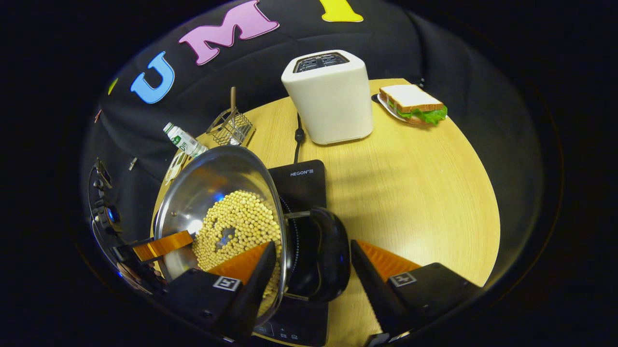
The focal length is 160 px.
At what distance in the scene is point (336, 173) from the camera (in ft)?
0.821

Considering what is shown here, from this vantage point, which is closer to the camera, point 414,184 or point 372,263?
point 372,263

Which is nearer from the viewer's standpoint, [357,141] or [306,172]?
[306,172]

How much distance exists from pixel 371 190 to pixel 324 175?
0.249 ft

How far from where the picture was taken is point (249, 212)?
0.680 feet

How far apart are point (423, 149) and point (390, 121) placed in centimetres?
9.6

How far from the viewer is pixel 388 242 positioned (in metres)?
0.167

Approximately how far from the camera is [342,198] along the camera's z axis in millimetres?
224

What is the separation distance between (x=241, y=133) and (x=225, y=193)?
204 millimetres

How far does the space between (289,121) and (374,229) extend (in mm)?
342

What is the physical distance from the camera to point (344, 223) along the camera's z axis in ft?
0.665

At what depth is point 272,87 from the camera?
531 millimetres

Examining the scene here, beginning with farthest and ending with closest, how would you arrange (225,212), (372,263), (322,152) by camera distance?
(322,152) > (225,212) > (372,263)

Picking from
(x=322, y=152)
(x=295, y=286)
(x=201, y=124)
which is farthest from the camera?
(x=201, y=124)

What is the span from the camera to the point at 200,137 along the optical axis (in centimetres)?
57.6

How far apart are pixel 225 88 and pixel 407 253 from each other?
0.804 meters

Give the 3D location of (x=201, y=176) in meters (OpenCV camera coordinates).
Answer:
(-0.190, -0.003, 0.225)

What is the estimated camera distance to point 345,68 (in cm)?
14.2

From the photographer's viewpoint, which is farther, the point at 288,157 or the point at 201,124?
the point at 201,124

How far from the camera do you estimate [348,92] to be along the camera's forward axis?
6.83 inches

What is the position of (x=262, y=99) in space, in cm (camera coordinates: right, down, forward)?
(-20.4, -39.3, 57.9)

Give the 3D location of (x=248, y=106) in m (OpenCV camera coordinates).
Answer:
(-0.278, -0.369, 0.603)

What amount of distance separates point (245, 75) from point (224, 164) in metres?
0.515
